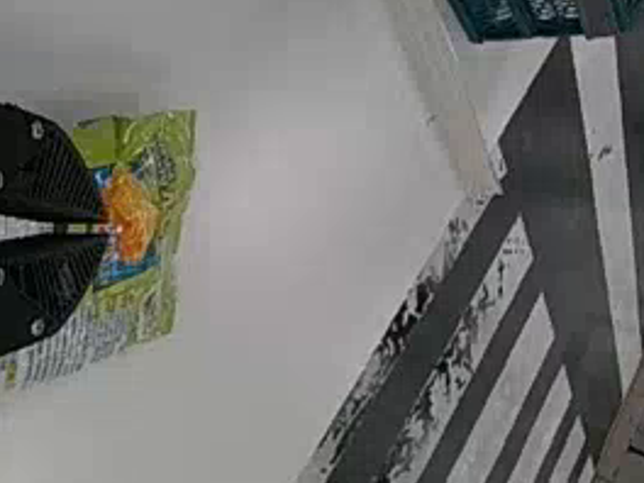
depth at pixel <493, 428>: 3.22 m
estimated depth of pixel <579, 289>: 3.84 m
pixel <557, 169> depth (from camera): 3.07 m
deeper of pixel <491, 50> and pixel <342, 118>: pixel <491, 50>
